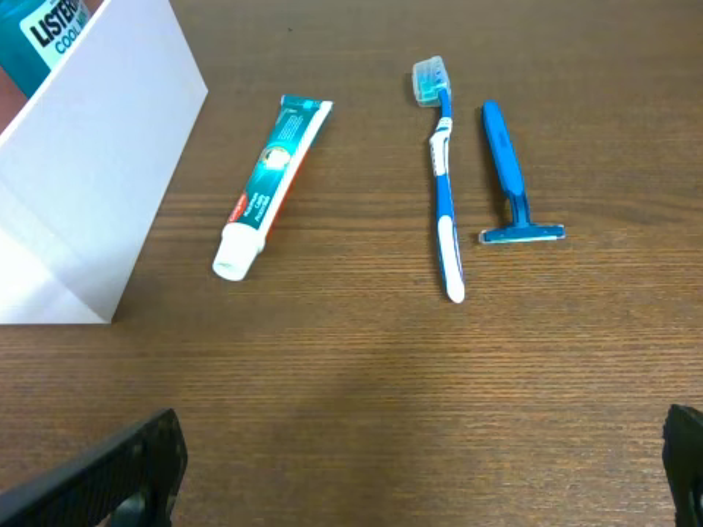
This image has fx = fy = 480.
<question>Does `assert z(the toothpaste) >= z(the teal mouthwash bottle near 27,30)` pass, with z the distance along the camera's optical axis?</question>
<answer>yes</answer>
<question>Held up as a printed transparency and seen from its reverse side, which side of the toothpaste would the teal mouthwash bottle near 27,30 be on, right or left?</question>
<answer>right</answer>
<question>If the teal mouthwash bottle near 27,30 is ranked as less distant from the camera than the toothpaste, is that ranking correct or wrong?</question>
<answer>correct</answer>
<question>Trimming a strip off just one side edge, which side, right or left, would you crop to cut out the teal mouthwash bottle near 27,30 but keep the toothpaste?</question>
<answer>left</answer>
